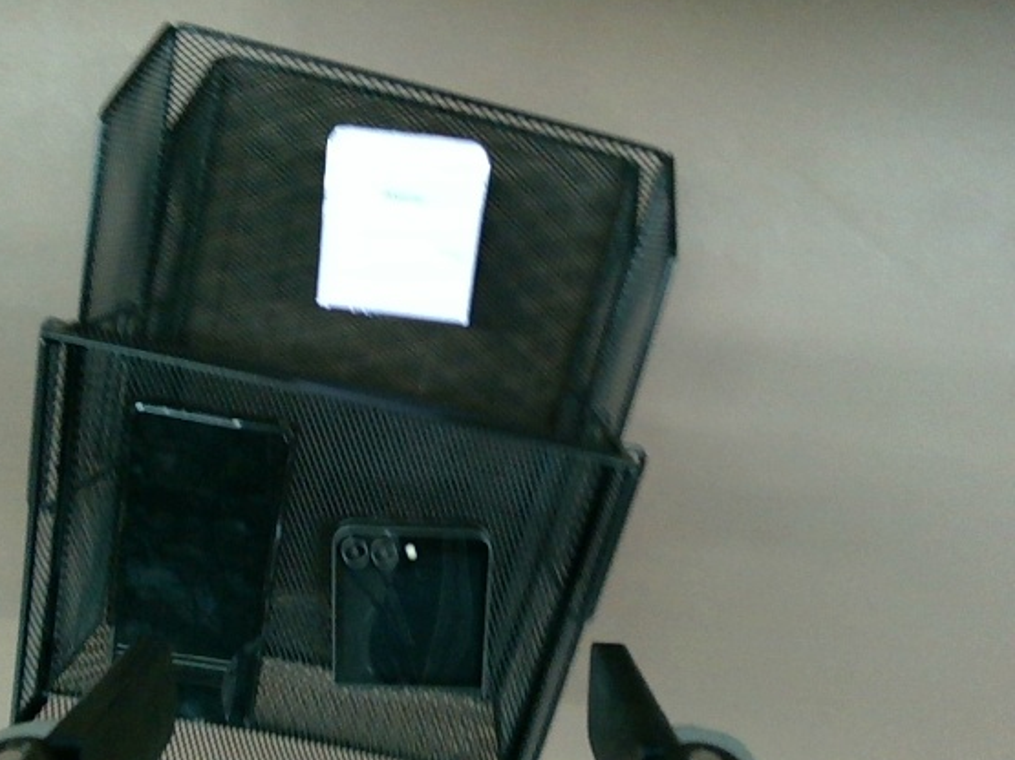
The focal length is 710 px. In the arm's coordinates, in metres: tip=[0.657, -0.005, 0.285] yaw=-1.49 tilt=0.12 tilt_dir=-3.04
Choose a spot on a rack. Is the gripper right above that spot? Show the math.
Rack: pixel (83, 490)
Where the gripper would land: (410, 393)
Gap right in the picture: about -0.158 m
Gap up in the picture: about -0.024 m
Picture right, in the arm's axes = (cos(yaw), sin(yaw)) = (cos(-1.49), sin(-1.49)) = (0.081, -0.997)
Picture up, in the arm's axes = (-sin(yaw), cos(yaw)) = (0.997, 0.081)
Move = gap right * picture right + gap up * picture up = -0.158 * (0.081, -0.997) + (-0.024) * (0.997, 0.081) = (-0.037, 0.156) m
New position = tip + move = (0.657, -0.005) + (-0.037, 0.156) = (0.620, 0.151) m
Distance to move = sqrt((-0.037)^2 + 0.156^2) = 0.160 m
Lined up (within 0.02 m)? 0.160 >= 0.02, so no
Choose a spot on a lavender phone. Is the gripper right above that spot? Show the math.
Lavender phone: pixel (403, 229)
Where the gripper would land: (410, 393)
Gap right in the picture: about 0.000 m
Gap up in the picture: about 0.098 m
Picture right, in the arm's axes = (cos(yaw), sin(yaw)) = (cos(-1.49), sin(-1.49)) = (0.081, -0.997)
Picture up, in the arm's axes = (-sin(yaw), cos(yaw)) = (0.997, 0.081)
Move = gap right * picture right + gap up * picture up = 0.000 * (0.081, -0.997) + 0.098 * (0.997, 0.081) = (0.098, 0.008) m
New position = tip + move = (0.657, -0.005) + (0.098, 0.008) = (0.755, 0.003) m
Distance to move = sqrt(0.098^2 + 0.008^2) = 0.098 m
Lined up (within 0.02 m)? 0.098 >= 0.02, so no
